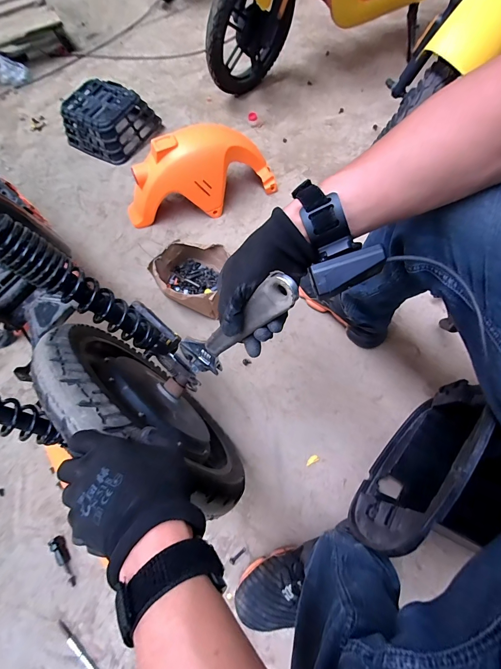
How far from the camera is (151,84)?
127.9 centimetres

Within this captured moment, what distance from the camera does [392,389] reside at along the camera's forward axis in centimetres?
67.5

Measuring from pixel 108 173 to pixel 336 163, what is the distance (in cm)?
78.5

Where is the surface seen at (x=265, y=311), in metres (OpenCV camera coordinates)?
(0.015, -0.023, 0.300)

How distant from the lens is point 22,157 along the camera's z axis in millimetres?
1162

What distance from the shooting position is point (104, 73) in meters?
1.358

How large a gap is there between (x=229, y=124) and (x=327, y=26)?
0.750 metres

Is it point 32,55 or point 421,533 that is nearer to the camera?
point 421,533

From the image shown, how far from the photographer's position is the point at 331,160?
101.0 cm

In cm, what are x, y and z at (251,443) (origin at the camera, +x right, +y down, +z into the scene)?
(0.2, 23.0, 64.3)

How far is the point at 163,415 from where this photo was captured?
0.425m

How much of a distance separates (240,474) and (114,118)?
1186 millimetres

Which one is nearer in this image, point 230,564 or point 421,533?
point 421,533

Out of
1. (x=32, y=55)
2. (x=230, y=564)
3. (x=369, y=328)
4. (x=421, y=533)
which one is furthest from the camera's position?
(x=32, y=55)

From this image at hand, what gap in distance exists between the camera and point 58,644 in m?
0.533

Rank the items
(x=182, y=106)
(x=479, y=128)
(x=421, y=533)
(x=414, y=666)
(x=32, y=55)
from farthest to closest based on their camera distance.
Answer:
1. (x=32, y=55)
2. (x=182, y=106)
3. (x=421, y=533)
4. (x=479, y=128)
5. (x=414, y=666)

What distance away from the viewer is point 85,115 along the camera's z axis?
3.441ft

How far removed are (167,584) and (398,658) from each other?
15.3cm

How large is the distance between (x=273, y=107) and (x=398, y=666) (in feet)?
4.761

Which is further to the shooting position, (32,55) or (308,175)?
(32,55)

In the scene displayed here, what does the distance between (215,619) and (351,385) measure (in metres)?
0.581

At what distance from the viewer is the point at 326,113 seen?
3.692 ft

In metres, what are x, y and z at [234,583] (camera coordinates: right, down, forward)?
(-0.028, 0.444, 0.545)
